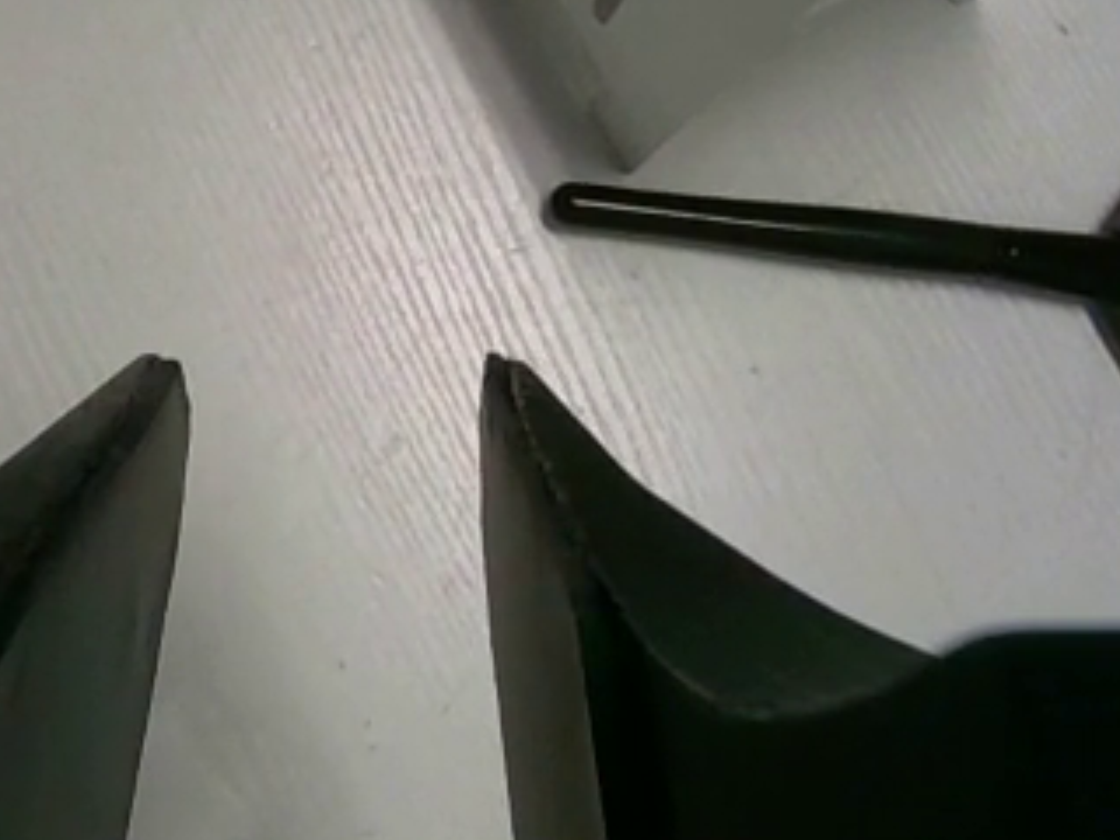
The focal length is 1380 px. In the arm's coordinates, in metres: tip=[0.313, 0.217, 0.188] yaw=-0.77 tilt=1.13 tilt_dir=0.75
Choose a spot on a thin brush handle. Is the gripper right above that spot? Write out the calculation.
Thin brush handle: at (1062, 264)
Going straight down, the gripper lands at: (293, 489)
Offset right in the picture ~ 0.185 m
Offset up in the picture ~ 0.055 m
Picture right, in the arm's axes = (cos(yaw), sin(yaw)) = (cos(-0.77), sin(-0.77)) = (0.718, -0.696)
Picture up, in the arm's axes = (-sin(yaw), cos(yaw)) = (0.696, 0.718)
Move = offset right * picture right + offset up * picture up = 0.185 * (0.718, -0.696) + 0.055 * (0.696, 0.718) = (0.171, -0.089) m
Goal = tip + move = (0.313, 0.217) + (0.171, -0.089) = (0.484, 0.128) m
Length of the move = sqrt(0.171**2 + (-0.089)**2) = 0.193 m
Lined up (within 0.02 m)? 0.193 >= 0.02, so no
